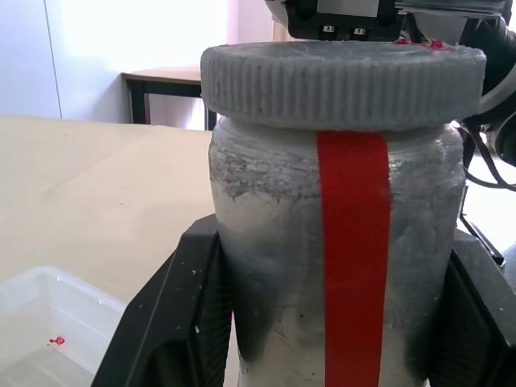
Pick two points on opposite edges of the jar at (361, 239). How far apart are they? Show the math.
Actual size ~ 4.2 cm
Opposite edges: (220, 239), (453, 239)
Apparent size = 453 - 220 = 233 px
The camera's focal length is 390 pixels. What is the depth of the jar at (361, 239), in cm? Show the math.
Distance = focal length * actual size / apparent size = 390 * 4.2 / 233 = 7.0 cm
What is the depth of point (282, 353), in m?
0.072
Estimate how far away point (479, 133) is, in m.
0.289
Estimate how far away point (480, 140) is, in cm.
29.3
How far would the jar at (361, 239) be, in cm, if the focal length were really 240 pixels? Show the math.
Distance = focal length * actual size / apparent size = 240 * 4.2 / 233 = 4.3 cm
